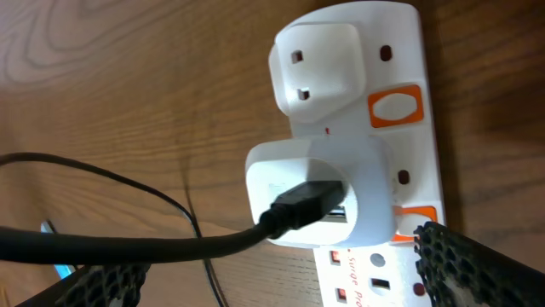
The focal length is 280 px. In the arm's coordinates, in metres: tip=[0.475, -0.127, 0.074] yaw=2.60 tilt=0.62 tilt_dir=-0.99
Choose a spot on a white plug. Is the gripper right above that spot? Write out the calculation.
White plug: at (317, 55)
Spot straight below the gripper: (302, 226)
Error right in the picture ≈ -0.008 m (as if seen from straight overhead; perspective puts the point's pixel right of the landing spot)
Error up in the picture ≈ 0.073 m
Picture right, in the arm's axes = (cos(yaw), sin(yaw)) = (cos(2.60), sin(2.60)) = (-0.857, 0.516)
Picture up, in the arm's axes = (-sin(yaw), cos(yaw)) = (-0.516, -0.857)
Move = error right * picture right + error up * picture up = -0.008 * (-0.857, 0.516) + 0.073 * (-0.516, -0.857) = (-0.031, -0.067) m
Target = tip + move = (0.475, -0.127) + (-0.031, -0.067) = (0.444, -0.194) m
Length of the move = sqrt((-0.031)^2 + (-0.067)^2) = 0.074 m
Lined up (within 0.02 m)? 0.074 >= 0.02, so no
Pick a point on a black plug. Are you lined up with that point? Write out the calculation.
Black plug: at (301, 205)
Spot straight below the gripper: (302, 226)
Error right in the picture ≈ 0.014 m
Error up in the picture ≈ 0.022 m
Picture right, in the arm's axes = (cos(yaw), sin(yaw)) = (cos(2.60), sin(2.60)) = (-0.857, 0.516)
Picture up, in the arm's axes = (-sin(yaw), cos(yaw)) = (-0.516, -0.857)
Move = error right * picture right + error up * picture up = 0.014 * (-0.857, 0.516) + 0.022 * (-0.516, -0.857) = (-0.023, -0.012) m
Target = tip + move = (0.475, -0.127) + (-0.023, -0.012) = (0.452, -0.139) m
Length of the move = sqrt((-0.023)^2 + (-0.012)^2) = 0.026 m
Lined up (within 0.02 m)? 0.026 >= 0.02, so no
